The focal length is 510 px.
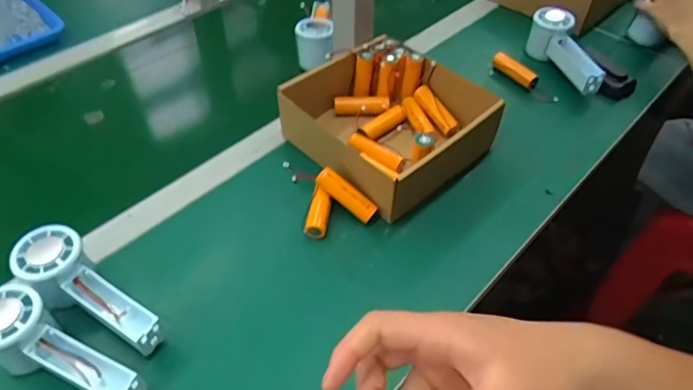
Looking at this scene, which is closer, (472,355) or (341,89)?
(472,355)

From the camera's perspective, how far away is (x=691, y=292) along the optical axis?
3.474 ft

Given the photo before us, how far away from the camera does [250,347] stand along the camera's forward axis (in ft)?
1.66

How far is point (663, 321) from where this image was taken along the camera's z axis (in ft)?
3.93

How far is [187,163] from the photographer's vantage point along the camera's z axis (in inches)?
45.75

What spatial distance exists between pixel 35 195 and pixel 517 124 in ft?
3.15

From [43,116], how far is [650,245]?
114.4 centimetres

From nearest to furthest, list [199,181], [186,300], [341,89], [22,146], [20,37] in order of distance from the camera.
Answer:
[186,300] → [199,181] → [341,89] → [20,37] → [22,146]

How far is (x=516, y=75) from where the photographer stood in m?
0.72

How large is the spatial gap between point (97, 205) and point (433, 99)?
2.727ft

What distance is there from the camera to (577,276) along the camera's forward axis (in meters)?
1.32

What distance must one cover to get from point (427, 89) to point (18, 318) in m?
0.50

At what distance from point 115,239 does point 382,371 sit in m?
0.37

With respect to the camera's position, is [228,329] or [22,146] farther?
[22,146]

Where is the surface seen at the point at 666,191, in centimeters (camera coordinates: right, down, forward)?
(53.1, -0.7, 84.0)

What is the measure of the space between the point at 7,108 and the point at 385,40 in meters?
0.78

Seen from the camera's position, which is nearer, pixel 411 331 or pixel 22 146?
pixel 411 331

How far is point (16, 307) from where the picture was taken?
1.361 feet

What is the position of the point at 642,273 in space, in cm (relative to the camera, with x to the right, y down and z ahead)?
(51.7, 13.7, 88.7)

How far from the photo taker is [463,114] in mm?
631

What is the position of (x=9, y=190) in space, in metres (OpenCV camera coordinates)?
(-0.687, -0.010, 1.033)

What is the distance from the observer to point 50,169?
1.06 metres

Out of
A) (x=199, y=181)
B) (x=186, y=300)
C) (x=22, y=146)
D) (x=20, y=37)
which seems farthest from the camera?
(x=22, y=146)
